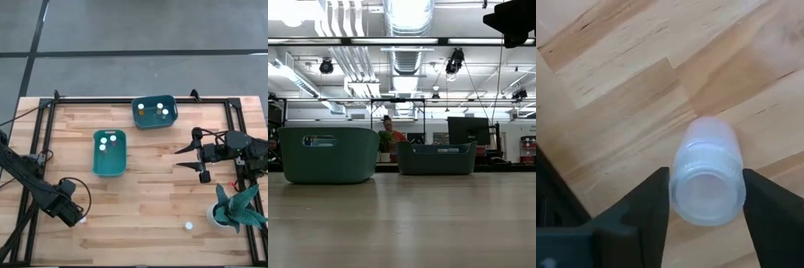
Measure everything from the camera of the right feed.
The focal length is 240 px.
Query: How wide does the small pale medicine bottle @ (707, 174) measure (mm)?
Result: Something like 30 mm.
